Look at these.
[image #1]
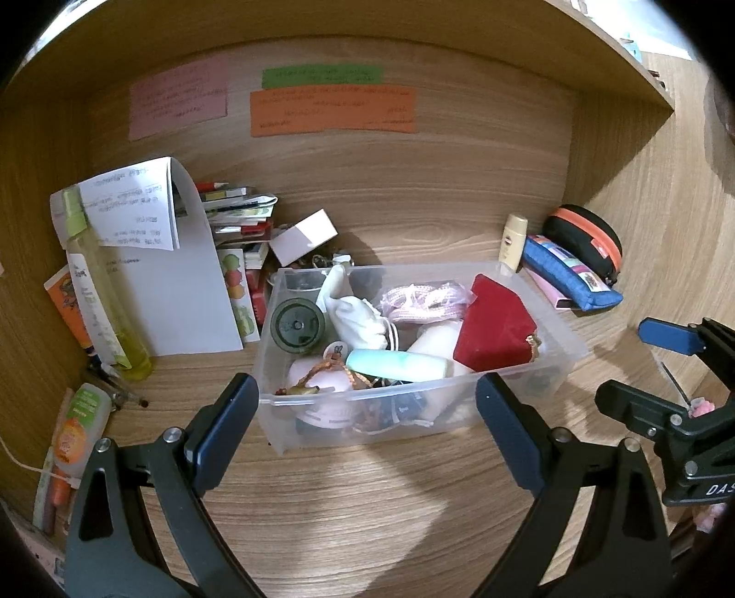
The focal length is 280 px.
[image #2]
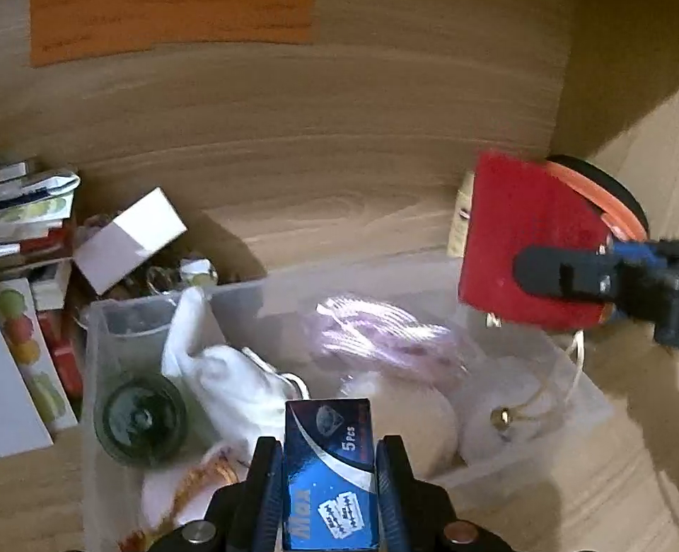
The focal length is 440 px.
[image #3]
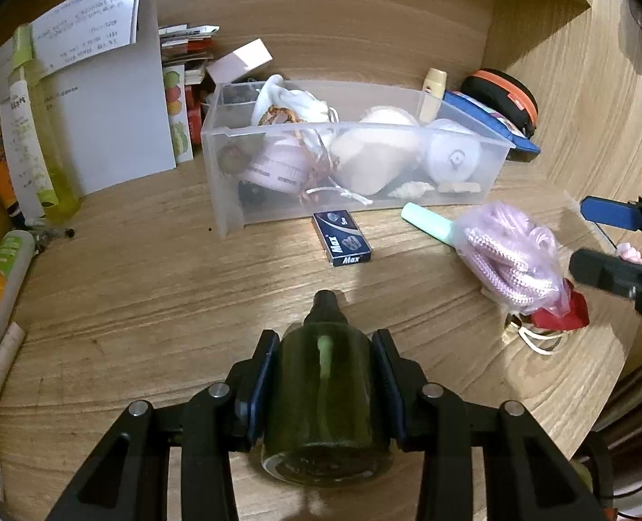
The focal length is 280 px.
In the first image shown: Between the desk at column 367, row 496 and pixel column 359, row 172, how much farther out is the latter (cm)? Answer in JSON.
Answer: {"result_cm": 17.9}
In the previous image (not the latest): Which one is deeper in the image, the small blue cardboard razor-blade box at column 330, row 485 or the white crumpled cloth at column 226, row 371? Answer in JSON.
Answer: {"result": "white crumpled cloth"}
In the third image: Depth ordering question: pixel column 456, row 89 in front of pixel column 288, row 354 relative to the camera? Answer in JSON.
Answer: {"result": false}
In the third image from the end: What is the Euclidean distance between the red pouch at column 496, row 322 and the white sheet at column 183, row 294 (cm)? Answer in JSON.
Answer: {"result_cm": 28.7}
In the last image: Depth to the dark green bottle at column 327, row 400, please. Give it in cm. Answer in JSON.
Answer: {"result_cm": 7.5}
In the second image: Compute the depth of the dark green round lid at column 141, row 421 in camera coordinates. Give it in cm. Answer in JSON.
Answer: {"result_cm": 15.6}
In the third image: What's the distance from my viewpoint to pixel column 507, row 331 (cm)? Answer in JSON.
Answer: {"result_cm": 14.8}
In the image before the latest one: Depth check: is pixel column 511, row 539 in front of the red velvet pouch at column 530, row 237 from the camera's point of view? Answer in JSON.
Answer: {"result": false}
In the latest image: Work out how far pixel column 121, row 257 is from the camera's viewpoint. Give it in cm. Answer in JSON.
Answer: {"result_cm": 16.8}
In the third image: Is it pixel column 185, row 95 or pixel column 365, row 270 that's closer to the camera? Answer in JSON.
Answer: {"result": "pixel column 365, row 270"}
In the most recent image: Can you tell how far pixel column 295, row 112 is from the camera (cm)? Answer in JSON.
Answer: {"result_cm": 20.7}
